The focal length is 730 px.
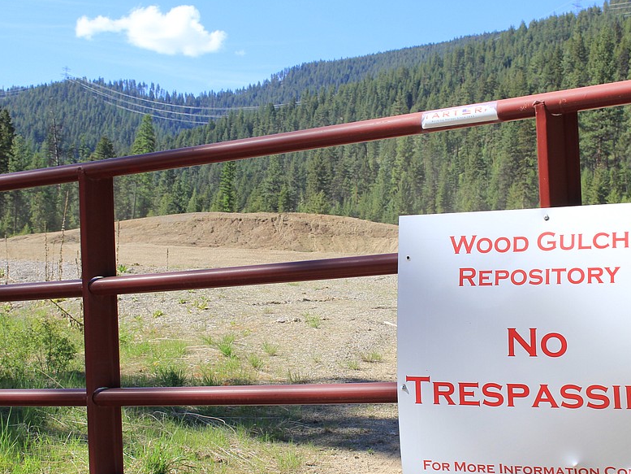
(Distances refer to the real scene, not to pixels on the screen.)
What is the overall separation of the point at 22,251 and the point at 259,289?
18.2 m

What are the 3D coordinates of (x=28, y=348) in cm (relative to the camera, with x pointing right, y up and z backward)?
(-309, -120, -795)

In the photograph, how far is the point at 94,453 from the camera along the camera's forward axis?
2.31 metres

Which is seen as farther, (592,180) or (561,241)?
(592,180)

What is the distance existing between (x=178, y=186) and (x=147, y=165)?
78.9 metres

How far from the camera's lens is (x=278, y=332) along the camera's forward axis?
10.9 meters

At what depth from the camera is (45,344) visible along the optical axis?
26.0ft

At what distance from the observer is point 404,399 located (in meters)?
1.76

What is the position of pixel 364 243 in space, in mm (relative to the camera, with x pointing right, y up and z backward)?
(2922, -398, -43787)

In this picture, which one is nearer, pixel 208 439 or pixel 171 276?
pixel 171 276

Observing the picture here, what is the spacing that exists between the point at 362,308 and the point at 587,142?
215ft

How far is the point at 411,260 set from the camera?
5.84ft

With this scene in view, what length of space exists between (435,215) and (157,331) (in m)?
9.30

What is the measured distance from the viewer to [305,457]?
5308 millimetres

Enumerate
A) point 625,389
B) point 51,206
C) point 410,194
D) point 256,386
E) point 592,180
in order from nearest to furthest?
point 625,389 < point 256,386 < point 51,206 < point 592,180 < point 410,194

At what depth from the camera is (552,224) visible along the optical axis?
1.65 metres

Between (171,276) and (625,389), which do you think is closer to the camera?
(625,389)

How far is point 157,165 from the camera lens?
2250 millimetres

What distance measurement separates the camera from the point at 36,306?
36.1ft

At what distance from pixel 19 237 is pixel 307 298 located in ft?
88.5

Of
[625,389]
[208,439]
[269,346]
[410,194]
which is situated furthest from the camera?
[410,194]

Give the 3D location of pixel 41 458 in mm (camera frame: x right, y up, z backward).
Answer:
(-1789, -1446, -4802)

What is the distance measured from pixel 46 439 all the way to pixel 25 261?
1815cm
